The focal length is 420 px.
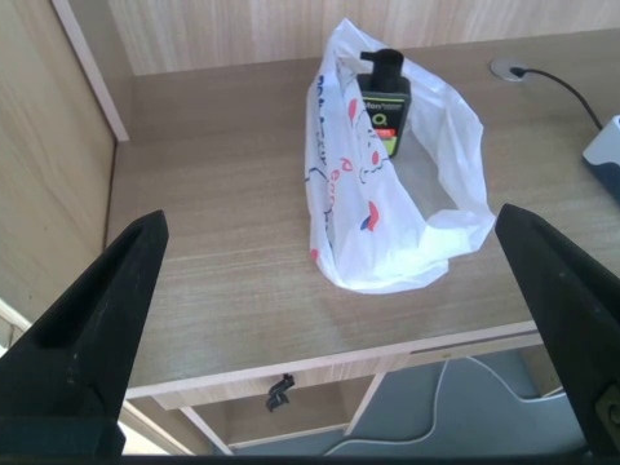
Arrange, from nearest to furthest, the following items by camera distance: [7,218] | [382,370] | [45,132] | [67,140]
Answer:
1. [7,218]
2. [45,132]
3. [67,140]
4. [382,370]

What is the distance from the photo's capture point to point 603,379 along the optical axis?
86mm

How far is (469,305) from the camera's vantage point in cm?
42.5

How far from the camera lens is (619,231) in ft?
1.591

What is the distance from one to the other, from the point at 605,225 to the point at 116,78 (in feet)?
1.999

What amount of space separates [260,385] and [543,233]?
1.305 feet

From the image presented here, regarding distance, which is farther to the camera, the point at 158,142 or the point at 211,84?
the point at 211,84

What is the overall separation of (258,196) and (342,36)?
208 mm

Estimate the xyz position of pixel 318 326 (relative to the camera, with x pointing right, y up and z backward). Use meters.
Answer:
(0.007, -0.090, -0.407)

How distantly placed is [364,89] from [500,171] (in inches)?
8.00

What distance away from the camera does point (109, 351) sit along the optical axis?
0.286 ft

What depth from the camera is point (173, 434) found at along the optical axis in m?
0.638

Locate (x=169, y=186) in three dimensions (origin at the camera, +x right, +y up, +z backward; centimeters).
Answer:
(-16.9, 5.5, -50.2)

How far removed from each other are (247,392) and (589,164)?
49.2cm

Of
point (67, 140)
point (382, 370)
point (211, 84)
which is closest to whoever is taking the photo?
point (67, 140)

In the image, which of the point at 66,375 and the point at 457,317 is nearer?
the point at 66,375

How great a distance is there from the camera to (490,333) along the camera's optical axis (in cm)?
41.6

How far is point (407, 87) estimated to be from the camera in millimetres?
461

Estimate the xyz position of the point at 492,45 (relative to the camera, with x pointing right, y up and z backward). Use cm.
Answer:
(28.5, 29.3, -67.9)

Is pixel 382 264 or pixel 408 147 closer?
pixel 382 264

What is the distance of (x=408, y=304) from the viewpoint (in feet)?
1.389

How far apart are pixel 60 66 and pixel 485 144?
0.495 m

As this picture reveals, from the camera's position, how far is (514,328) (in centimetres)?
41.8
